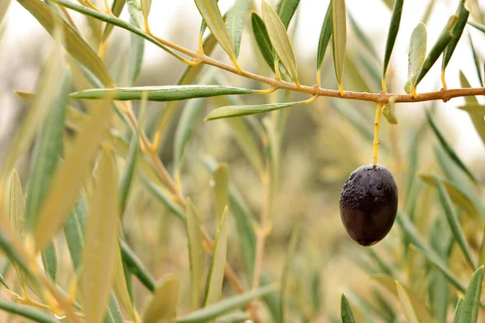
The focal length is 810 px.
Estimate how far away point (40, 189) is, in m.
0.18
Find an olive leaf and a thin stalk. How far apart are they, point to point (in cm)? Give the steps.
Olive leaf: at (415, 55), depth ≈ 22.0 cm
Thin stalk: at (377, 134), depth ≈ 23.3 cm
Gap in the image plane ≈ 2.3 cm
Depth gap = 23.3 - 22.0 = 1.3 cm
Distance = √(gap in the image plane² + depth gap²) = √(2.3² + 1.3²) = 2.6 cm
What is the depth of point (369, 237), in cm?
22.6
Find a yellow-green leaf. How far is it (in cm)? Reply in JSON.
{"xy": [71, 175], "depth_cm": 16.4}
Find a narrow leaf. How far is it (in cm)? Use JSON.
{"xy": [160, 93], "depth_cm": 21.6}
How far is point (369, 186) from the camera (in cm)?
23.3
